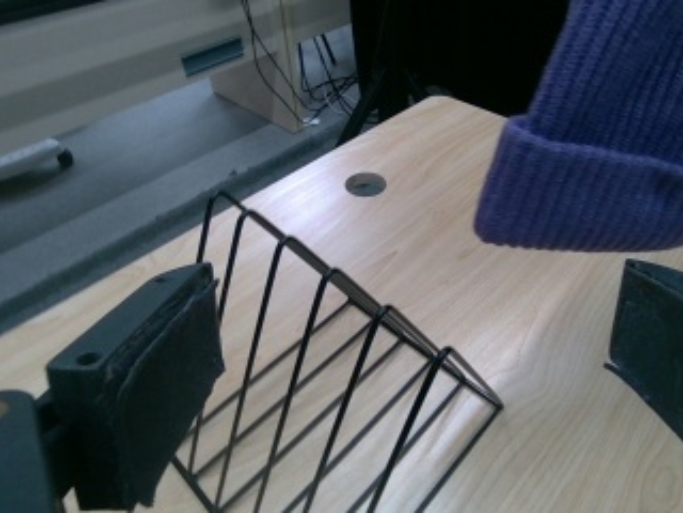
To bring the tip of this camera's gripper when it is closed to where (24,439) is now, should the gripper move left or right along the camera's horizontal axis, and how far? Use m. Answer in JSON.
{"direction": "left", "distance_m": 0.051}

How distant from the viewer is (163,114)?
1.98 m

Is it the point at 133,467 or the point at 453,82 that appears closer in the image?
the point at 133,467

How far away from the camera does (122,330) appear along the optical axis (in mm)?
68

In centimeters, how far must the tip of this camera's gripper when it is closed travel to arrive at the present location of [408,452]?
25.1

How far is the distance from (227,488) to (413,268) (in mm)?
248

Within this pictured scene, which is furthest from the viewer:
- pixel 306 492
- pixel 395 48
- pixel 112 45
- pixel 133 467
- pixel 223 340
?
pixel 395 48

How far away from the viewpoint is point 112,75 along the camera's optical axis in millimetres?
1296

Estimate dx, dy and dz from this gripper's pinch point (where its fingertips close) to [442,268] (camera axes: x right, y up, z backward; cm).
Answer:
(8.4, -0.4, -33.8)

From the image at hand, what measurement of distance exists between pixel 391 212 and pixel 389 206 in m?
0.01

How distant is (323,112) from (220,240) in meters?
1.51

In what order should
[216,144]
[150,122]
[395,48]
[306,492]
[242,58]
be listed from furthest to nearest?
[150,122] → [216,144] → [242,58] → [395,48] → [306,492]

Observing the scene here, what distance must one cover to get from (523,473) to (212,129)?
1798mm

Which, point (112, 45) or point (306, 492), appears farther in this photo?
point (112, 45)

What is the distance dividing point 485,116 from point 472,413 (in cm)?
46.3

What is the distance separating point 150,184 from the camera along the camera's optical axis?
1609mm

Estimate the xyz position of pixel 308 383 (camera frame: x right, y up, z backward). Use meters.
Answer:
(-0.026, -0.101, -0.369)

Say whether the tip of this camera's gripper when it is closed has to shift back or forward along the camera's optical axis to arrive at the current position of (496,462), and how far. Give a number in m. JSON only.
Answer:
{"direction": "forward", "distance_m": 0.201}

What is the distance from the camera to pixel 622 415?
1.081ft

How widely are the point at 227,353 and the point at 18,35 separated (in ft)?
3.75

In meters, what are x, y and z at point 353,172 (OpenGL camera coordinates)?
(0.015, 0.105, -0.576)

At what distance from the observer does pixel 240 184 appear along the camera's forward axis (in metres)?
1.64

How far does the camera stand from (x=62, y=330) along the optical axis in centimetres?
42.3

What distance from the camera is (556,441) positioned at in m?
0.32

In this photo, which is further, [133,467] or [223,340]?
[223,340]

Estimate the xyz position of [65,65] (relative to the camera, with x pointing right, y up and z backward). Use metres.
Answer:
(-0.700, 0.486, -1.206)

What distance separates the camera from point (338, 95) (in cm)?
195.4
